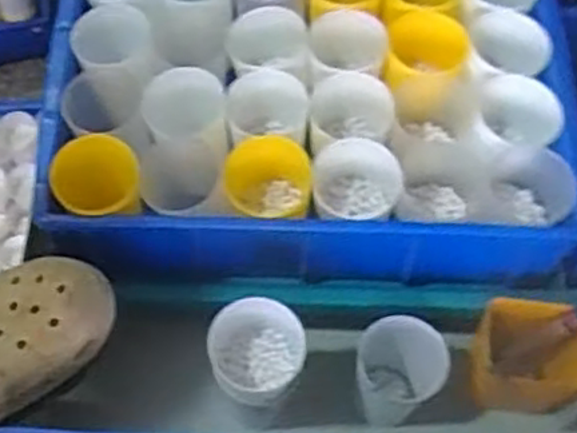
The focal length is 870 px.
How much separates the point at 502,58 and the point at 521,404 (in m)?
0.279

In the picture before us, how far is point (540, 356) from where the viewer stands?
0.672 meters

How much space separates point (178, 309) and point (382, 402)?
175mm

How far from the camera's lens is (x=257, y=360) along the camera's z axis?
619 millimetres

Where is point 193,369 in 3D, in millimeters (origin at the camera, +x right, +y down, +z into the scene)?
(-77, 123, 694)

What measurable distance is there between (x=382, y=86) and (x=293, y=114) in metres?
0.072

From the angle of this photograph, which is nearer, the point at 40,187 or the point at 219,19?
the point at 40,187

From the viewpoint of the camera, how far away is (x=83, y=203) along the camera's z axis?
635 millimetres

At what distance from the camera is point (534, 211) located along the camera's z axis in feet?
2.224

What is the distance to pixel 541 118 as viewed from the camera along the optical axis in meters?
0.684

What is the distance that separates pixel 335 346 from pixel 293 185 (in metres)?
0.149

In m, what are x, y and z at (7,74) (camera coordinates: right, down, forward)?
(-0.488, -0.247, 1.472)

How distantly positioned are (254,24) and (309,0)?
1.83 inches

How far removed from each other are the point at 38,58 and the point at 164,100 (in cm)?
90.3

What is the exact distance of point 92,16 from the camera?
0.685 meters

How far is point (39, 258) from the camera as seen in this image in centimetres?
61.1

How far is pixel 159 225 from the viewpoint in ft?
1.997

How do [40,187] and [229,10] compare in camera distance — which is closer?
[40,187]

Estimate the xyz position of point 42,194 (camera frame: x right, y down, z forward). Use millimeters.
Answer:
(-180, -16, 621)

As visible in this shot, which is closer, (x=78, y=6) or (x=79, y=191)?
(x=79, y=191)

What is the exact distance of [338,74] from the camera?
0.660m
